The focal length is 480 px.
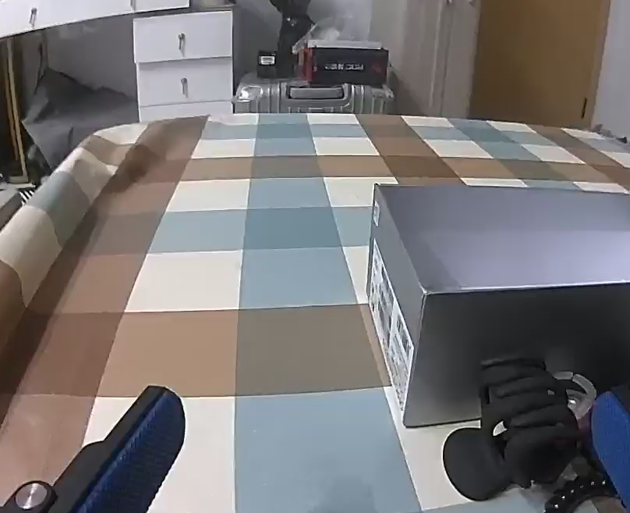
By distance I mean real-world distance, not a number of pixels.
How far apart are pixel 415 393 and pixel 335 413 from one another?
0.036 metres

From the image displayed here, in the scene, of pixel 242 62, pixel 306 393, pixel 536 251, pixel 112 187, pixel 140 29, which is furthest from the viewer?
pixel 242 62

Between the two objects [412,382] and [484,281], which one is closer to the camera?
[412,382]

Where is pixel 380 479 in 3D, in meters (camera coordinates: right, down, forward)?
(0.022, 0.079, 0.158)

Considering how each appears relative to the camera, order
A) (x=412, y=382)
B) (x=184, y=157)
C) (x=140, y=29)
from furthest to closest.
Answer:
(x=140, y=29), (x=184, y=157), (x=412, y=382)

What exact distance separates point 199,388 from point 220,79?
1.475m

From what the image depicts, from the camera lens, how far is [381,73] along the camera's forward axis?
1.310 metres

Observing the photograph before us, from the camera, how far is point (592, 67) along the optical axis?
197.7 centimetres

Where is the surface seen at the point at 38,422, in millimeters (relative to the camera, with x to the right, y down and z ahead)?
(-121, 69, 172)

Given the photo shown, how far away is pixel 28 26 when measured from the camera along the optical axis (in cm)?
129.3

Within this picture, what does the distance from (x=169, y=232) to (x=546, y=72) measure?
7.264 ft

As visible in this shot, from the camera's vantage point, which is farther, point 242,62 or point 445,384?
point 242,62

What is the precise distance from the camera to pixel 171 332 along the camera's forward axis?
229 millimetres

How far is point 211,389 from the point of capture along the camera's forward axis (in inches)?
7.78

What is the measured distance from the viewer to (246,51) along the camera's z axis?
182.7 centimetres

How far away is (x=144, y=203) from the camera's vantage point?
36.3 cm

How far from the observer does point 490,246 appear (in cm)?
24.8

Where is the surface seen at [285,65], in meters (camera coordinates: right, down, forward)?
(-0.101, -0.574, 1.380)

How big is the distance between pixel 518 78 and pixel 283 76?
1236 millimetres

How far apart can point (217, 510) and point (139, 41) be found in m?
1.564

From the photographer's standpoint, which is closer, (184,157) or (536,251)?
(536,251)

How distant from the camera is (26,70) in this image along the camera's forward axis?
1645 mm

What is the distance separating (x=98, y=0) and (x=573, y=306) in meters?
1.623
